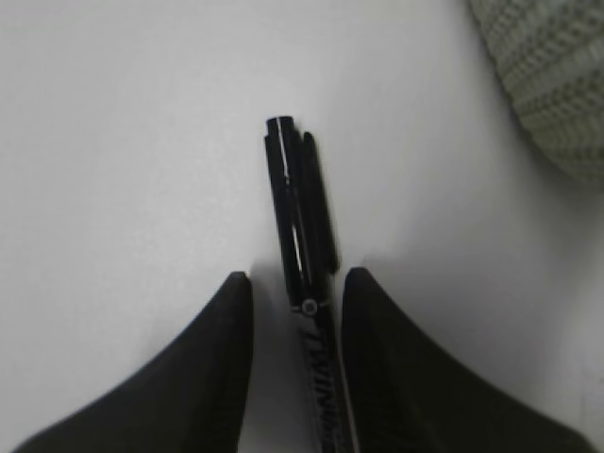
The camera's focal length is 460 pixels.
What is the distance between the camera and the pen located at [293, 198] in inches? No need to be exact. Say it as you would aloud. five inches
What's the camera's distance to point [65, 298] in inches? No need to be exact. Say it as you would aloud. five inches
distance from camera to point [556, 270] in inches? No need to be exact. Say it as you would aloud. five inches
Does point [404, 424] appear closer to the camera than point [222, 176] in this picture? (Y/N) Y
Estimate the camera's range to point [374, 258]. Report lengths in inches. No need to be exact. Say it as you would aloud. five inches
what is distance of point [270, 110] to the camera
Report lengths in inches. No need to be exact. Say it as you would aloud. five inches
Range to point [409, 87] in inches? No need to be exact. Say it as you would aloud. five inches
